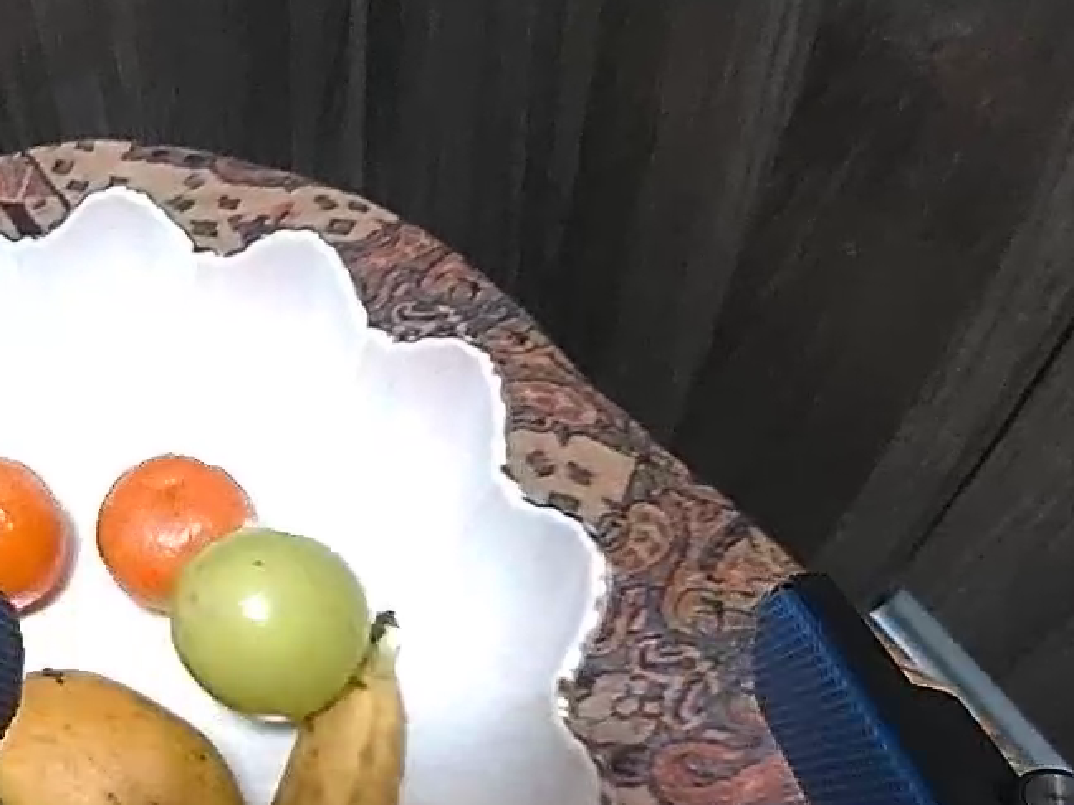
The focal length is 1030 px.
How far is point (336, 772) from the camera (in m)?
0.223
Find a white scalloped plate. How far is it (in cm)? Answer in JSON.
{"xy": [100, 345], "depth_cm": 31.2}
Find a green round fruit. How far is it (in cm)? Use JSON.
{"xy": [265, 613], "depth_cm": 23.0}
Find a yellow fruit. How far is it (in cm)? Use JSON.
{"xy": [118, 785], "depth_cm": 21.2}
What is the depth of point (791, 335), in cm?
34.9
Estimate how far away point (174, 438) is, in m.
0.310
